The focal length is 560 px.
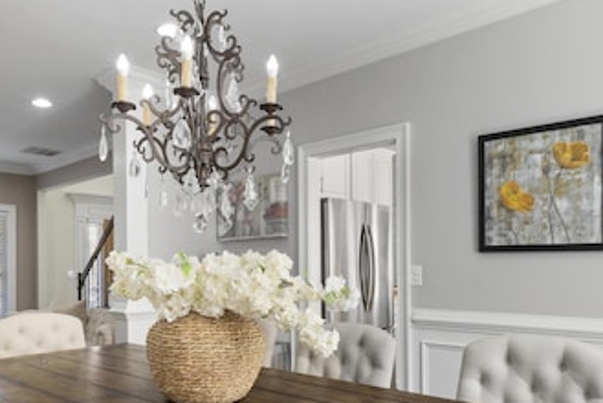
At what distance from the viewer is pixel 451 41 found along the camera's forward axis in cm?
328

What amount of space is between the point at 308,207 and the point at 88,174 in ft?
11.7

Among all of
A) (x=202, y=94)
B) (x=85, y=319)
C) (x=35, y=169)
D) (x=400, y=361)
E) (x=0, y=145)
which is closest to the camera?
(x=202, y=94)

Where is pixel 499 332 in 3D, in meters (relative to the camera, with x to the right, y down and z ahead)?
(1.03, 0.69, 2.90)

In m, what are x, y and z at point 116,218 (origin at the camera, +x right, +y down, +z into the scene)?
(-1.36, 0.14, 4.06)

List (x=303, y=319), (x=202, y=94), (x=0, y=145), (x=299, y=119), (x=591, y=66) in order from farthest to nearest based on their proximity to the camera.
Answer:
(x=0, y=145)
(x=299, y=119)
(x=591, y=66)
(x=202, y=94)
(x=303, y=319)

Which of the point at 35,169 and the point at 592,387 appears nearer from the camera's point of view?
the point at 592,387

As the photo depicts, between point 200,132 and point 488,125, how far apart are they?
164 cm

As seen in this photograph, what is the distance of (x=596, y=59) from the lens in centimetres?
276

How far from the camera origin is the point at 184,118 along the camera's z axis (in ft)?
7.24

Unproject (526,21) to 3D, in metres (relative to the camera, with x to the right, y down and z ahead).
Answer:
(1.13, -0.89, 3.00)

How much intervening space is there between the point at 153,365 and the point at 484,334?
2.00 meters

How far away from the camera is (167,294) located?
4.80 feet

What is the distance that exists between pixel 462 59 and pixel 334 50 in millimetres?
841

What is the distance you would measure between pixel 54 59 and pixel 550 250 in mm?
3257

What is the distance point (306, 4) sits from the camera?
3100 millimetres

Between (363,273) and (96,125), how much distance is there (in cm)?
293

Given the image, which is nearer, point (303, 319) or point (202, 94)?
point (303, 319)

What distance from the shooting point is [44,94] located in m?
4.50

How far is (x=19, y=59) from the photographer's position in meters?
3.78

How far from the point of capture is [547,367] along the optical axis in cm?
169

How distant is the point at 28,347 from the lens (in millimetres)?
2622
